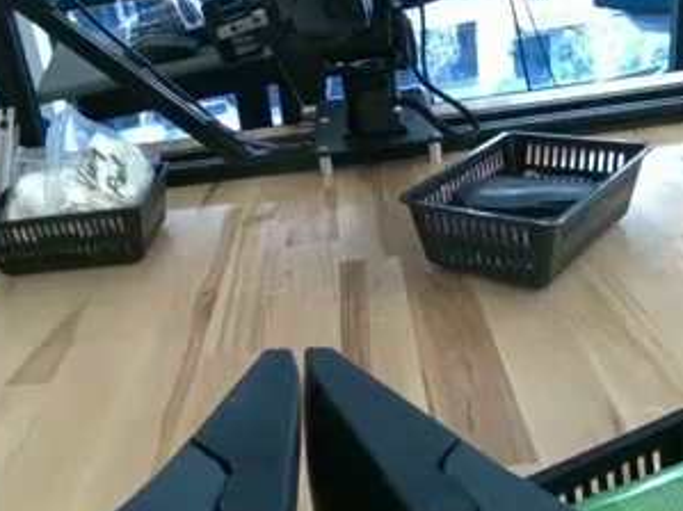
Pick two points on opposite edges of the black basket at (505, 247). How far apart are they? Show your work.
Physical size: about 15.0 cm
Edge pixels: (403, 196), (619, 218)
Size in pixels = sqrt((619 - 403)^2 + (218 - 196)^2) = 217 px
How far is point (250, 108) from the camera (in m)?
1.143
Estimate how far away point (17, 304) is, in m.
0.579
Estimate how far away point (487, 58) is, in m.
3.432
